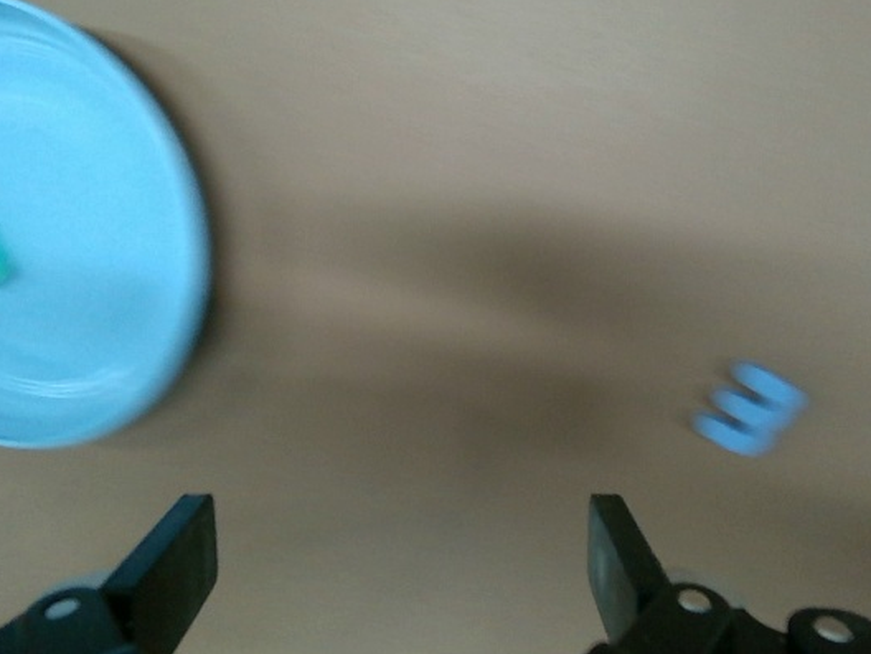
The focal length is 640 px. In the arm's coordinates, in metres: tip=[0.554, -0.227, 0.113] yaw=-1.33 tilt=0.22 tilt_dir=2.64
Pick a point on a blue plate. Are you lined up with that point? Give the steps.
Blue plate: pixel (45, 357)
Spot straight below the gripper: (460, 342)
Gap right in the picture ≈ -0.198 m
Gap up in the picture ≈ -0.011 m
Picture right, in the arm's axes = (cos(yaw), sin(yaw)) = (cos(-1.33), sin(-1.33)) = (0.238, -0.971)
Picture up, in the arm's axes = (-sin(yaw), cos(yaw)) = (0.971, 0.238)
Move = gap right × picture right + gap up × picture up = -0.198 × (0.238, -0.971) + (-0.011) × (0.971, 0.238) = (-0.058, 0.190) m
Target = tip + move = (0.554, -0.227) + (-0.058, 0.190) = (0.496, -0.037) m
Distance to move = √((-0.058)² + 0.190²) = 0.199 m
Lined up (within 0.02 m)? 0.199 ≥ 0.02, so no
